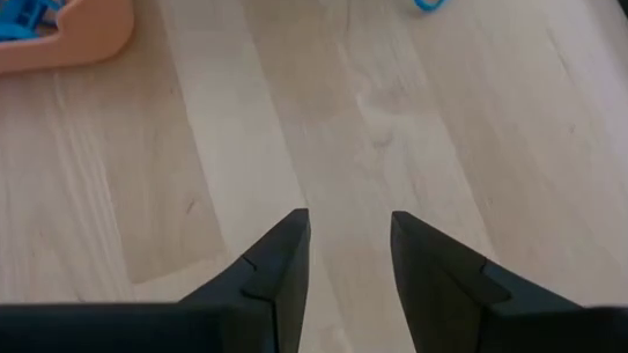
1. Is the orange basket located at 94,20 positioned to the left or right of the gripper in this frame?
Looks like left.
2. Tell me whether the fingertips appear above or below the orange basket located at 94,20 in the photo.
In the photo, the fingertips are below the orange basket located at 94,20.
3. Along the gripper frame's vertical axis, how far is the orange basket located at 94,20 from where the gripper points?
0.056 m up.
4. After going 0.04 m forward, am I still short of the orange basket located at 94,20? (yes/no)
yes
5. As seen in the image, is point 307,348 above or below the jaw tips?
Point 307,348 appears below the jaw tips in the image.
